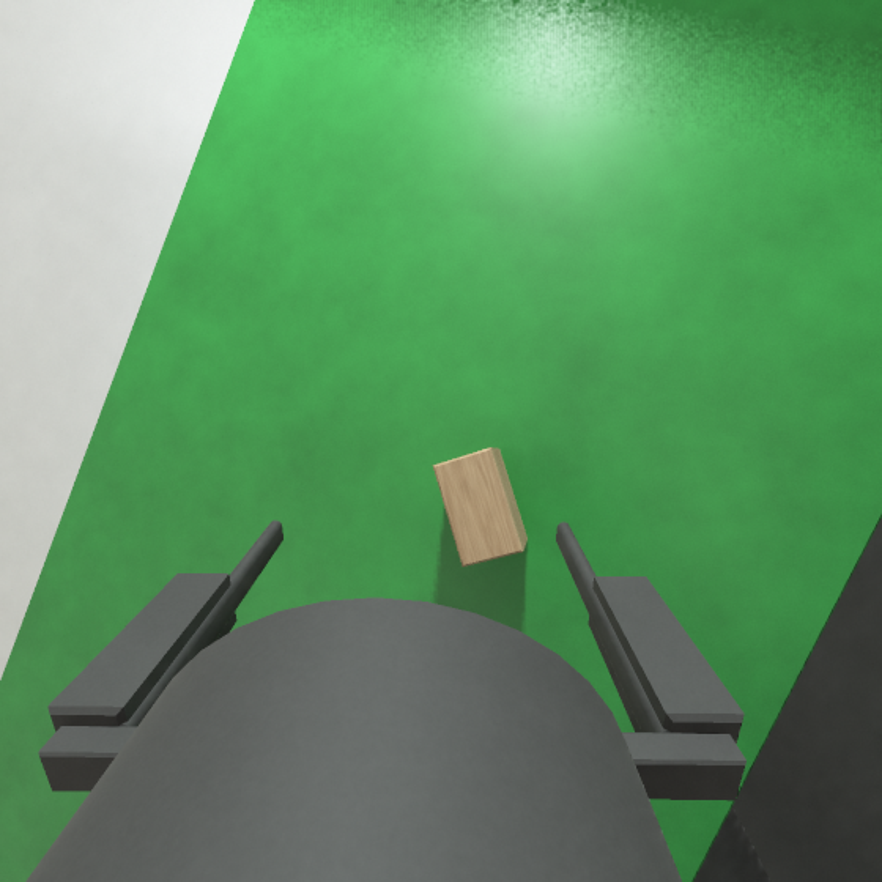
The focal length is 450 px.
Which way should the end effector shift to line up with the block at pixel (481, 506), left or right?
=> right
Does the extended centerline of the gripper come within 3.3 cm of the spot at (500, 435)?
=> no
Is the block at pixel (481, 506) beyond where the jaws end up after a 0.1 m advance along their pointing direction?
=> no
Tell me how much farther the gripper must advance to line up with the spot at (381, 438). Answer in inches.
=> 5.6 in
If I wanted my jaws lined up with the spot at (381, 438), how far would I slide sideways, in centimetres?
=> left: 3.4 cm
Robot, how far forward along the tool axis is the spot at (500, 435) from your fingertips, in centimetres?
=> 12.4 cm
